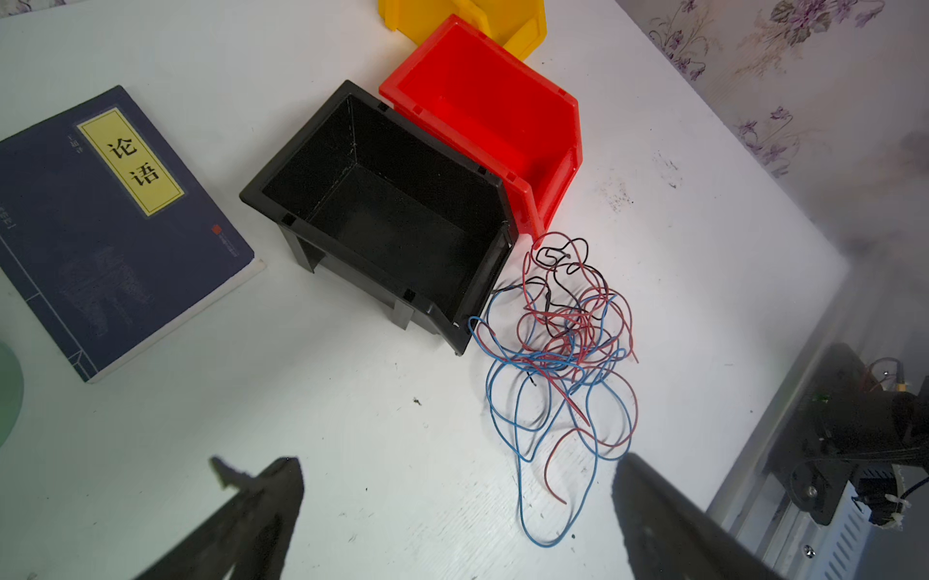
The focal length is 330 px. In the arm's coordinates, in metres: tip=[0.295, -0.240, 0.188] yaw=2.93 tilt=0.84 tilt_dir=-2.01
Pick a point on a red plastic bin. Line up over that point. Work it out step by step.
Red plastic bin: at (462, 87)
Where the gripper would land: (405, 432)
Error right in the image ≈ 0.040 m
Error up in the image ≈ 0.311 m
Image right, in the arm's axes = (cos(yaw), sin(yaw)) = (cos(2.93), sin(2.93)) = (-0.978, 0.210)
Image up, in the arm's axes = (-sin(yaw), cos(yaw)) = (-0.210, -0.978)
Move = error right × image right + error up × image up = 0.040 × (-0.978, 0.210) + 0.311 × (-0.210, -0.978) = (-0.104, -0.296) m
New position = tip + move = (0.295, -0.240) + (-0.104, -0.296) = (0.191, -0.536) m
Distance to move = √((-0.104)² + (-0.296)²) = 0.314 m
Lined up before the move (within 0.02 m)? 0.314 ≥ 0.02, so no
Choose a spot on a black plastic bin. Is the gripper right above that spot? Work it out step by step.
Black plastic bin: at (385, 208)
Where the gripper would land: (405, 432)
Error right in the image ≈ -0.029 m
Error up in the image ≈ 0.183 m
Image right, in the arm's axes = (cos(yaw), sin(yaw)) = (cos(2.93), sin(2.93)) = (-0.978, 0.210)
Image up, in the arm's axes = (-sin(yaw), cos(yaw)) = (-0.210, -0.978)
Move = error right × image right + error up × image up = -0.029 × (-0.978, 0.210) + 0.183 × (-0.210, -0.978) = (-0.010, -0.185) m
New position = tip + move = (0.295, -0.240) + (-0.010, -0.185) = (0.285, -0.425) m
Distance to move = √((-0.010)² + (-0.185)²) = 0.185 m
Lined up (within 0.02 m)? 0.185 ≥ 0.02, so no
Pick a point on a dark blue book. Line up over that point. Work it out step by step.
Dark blue book: at (124, 250)
Where the gripper would land: (405, 432)
Error right in the image ≈ -0.212 m
Error up in the image ≈ 0.120 m
Image right, in the arm's axes = (cos(yaw), sin(yaw)) = (cos(2.93), sin(2.93)) = (-0.978, 0.210)
Image up, in the arm's axes = (-sin(yaw), cos(yaw)) = (-0.210, -0.978)
Move = error right × image right + error up × image up = -0.212 × (-0.978, 0.210) + 0.120 × (-0.210, -0.978) = (0.182, -0.162) m
New position = tip + move = (0.295, -0.240) + (0.182, -0.162) = (0.477, -0.402) m
Distance to move = √(0.182² + (-0.162)²) = 0.244 m
Lined up before the move (within 0.02 m)? 0.244 ≥ 0.02, so no
